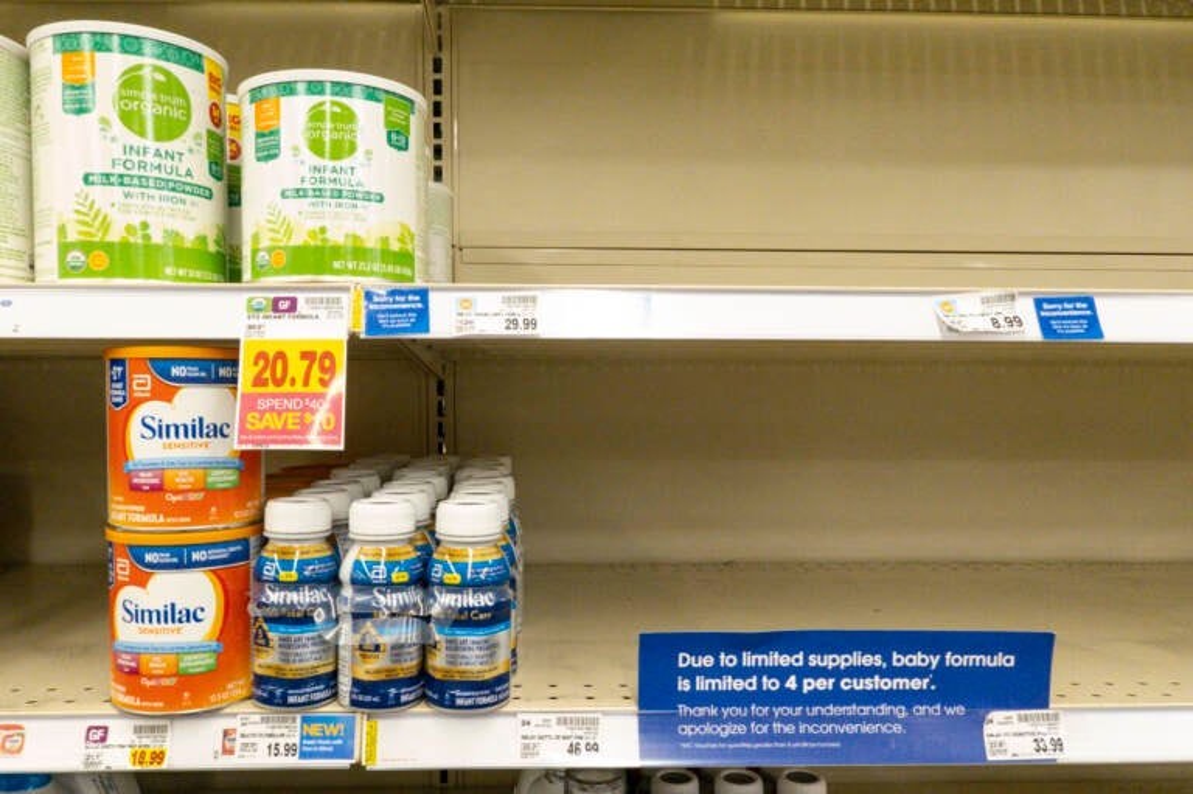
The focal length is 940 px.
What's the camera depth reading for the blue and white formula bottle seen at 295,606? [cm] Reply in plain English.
62.9 cm.
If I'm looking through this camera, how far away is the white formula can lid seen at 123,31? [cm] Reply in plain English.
62.9 cm or so.
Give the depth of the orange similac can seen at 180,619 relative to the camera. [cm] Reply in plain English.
It's roughly 63.2 cm from the lens.
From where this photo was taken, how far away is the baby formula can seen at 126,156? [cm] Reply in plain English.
62.6 cm from the camera.
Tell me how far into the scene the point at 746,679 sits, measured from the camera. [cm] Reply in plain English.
The point at 746,679 sits about 65.1 cm away.
